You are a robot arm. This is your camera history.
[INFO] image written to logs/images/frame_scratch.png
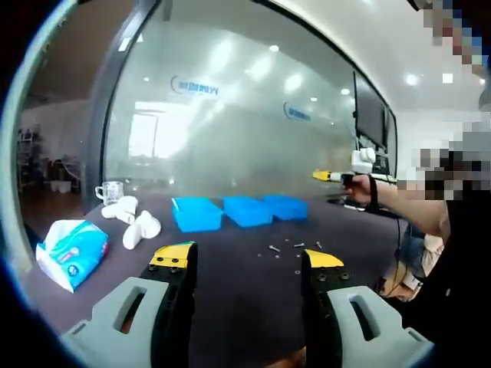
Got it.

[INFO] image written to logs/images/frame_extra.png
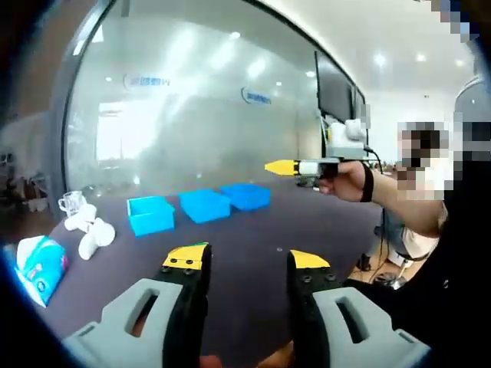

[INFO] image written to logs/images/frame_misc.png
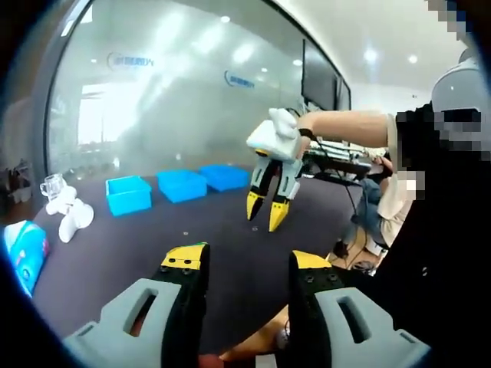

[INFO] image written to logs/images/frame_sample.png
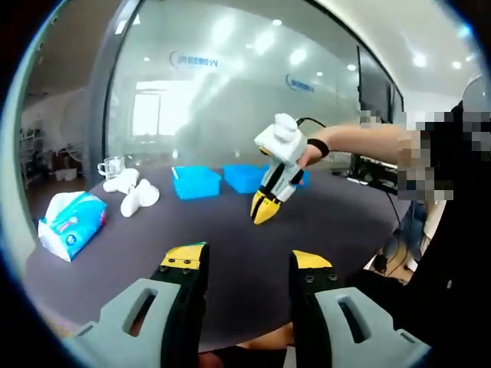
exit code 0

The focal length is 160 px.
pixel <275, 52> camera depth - 0.74 m.
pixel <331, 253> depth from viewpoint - 0.21 m.
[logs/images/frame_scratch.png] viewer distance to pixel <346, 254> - 0.30 m.
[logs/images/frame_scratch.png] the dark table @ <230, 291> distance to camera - 0.19 m.
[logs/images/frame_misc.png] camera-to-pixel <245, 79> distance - 0.90 m.
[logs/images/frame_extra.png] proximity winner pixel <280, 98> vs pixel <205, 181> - Pixel <205, 181>.
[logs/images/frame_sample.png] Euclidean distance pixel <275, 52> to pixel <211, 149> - 0.69 m.
